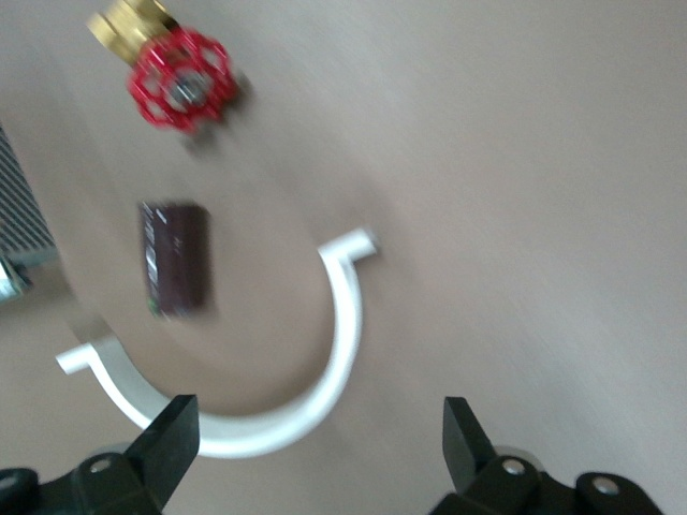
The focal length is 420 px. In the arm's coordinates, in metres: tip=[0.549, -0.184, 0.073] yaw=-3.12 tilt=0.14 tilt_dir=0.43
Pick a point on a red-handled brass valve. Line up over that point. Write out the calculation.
Red-handled brass valve: pixel (177, 81)
Spot straight below the gripper: (340, 366)
Gap right in the picture ~ -0.070 m
Gap up in the picture ~ 0.143 m
Picture right, in the arm's axes = (cos(yaw), sin(yaw)) = (cos(-3.12), sin(-3.12)) = (-1.000, -0.022)
Picture up, in the arm's axes = (-sin(yaw), cos(yaw)) = (0.022, -1.000)
Move = gap right * picture right + gap up * picture up = -0.070 * (-1.000, -0.022) + 0.143 * (0.022, -1.000) = (0.073, -0.141) m
Goal = tip + move = (0.549, -0.184) + (0.073, -0.141) = (0.622, -0.325) m
Distance to move = sqrt(0.073**2 + (-0.141)**2) = 0.159 m
Lined up before moving (within 0.02 m)? 0.159 >= 0.02, so no
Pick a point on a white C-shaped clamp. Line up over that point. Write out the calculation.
White C-shaped clamp: pixel (341, 323)
Spot straight below the gripper: (340, 366)
Gap right in the picture ~ 0.002 m
Gap up in the picture ~ 0.024 m
Picture right, in the arm's axes = (cos(yaw), sin(yaw)) = (cos(-3.12), sin(-3.12)) = (-1.000, -0.022)
Picture up, in the arm's axes = (-sin(yaw), cos(yaw)) = (0.022, -1.000)
Move = gap right * picture right + gap up * picture up = 0.002 * (-1.000, -0.022) + 0.024 * (0.022, -1.000) = (-0.001, -0.024) m
Goal = tip + move = (0.549, -0.184) + (-0.001, -0.024) = (0.548, -0.208) m
Distance to move = sqrt((-0.001)**2 + (-0.024)**2) = 0.024 m
Lined up before moving (within 0.02 m)? 0.024 >= 0.02, so no
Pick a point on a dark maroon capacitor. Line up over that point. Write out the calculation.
Dark maroon capacitor: pixel (174, 261)
Spot straight below the gripper: (340, 366)
Gap right in the picture ~ -0.089 m
Gap up in the picture ~ 0.056 m
Picture right, in the arm's axes = (cos(yaw), sin(yaw)) = (cos(-3.12), sin(-3.12)) = (-1.000, -0.022)
Picture up, in the arm's axes = (-sin(yaw), cos(yaw)) = (0.022, -1.000)
Move = gap right * picture right + gap up * picture up = -0.089 * (-1.000, -0.022) + 0.056 * (0.022, -1.000) = (0.090, -0.054) m
Goal = tip + move = (0.549, -0.184) + (0.090, -0.054) = (0.639, -0.238) m
Distance to move = sqrt(0.090**2 + (-0.054)**2) = 0.105 m
Lined up before moving (within 0.02 m)? 0.105 >= 0.02, so no
